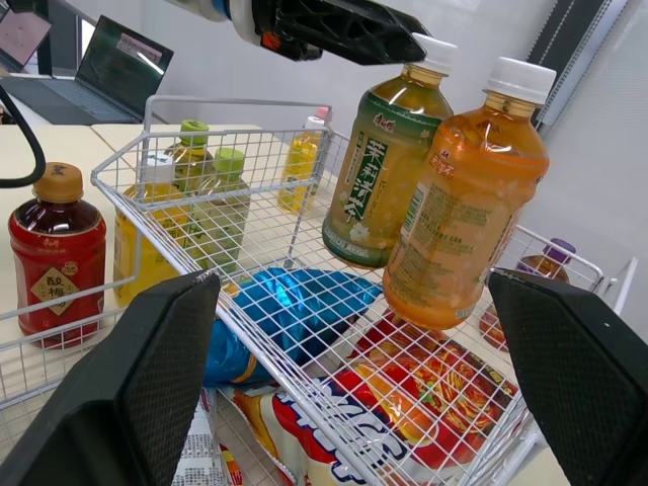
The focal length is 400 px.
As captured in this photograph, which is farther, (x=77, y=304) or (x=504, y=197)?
(x=77, y=304)

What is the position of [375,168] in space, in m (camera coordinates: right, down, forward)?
(0.033, -0.050, 0.253)

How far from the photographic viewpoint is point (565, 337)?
0.072 meters

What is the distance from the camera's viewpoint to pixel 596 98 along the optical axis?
25.87 inches

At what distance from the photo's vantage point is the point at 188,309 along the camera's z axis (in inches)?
3.12

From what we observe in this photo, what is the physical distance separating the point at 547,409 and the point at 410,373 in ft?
0.663

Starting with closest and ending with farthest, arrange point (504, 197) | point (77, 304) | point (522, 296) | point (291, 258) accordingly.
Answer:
point (522, 296)
point (504, 197)
point (77, 304)
point (291, 258)

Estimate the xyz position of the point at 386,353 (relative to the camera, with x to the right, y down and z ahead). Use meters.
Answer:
(0.046, 0.079, 0.292)

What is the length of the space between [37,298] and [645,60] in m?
0.855

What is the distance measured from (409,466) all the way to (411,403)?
37mm

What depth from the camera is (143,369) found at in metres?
0.061

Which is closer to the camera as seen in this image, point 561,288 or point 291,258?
point 561,288

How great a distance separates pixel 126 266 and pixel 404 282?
255 mm

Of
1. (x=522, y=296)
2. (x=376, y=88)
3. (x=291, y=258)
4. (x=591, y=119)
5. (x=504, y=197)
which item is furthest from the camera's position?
(x=591, y=119)

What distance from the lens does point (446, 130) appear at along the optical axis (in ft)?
0.701

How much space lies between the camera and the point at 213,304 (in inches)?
3.77

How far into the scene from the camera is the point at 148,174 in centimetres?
32.2

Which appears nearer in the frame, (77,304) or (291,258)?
(77,304)

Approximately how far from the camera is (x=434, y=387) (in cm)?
26.5

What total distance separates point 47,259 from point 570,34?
2.530 ft

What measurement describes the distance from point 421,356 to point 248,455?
0.149 meters

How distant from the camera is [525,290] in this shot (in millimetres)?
86

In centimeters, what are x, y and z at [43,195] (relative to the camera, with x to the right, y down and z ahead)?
(-20.1, -3.6, 27.9)
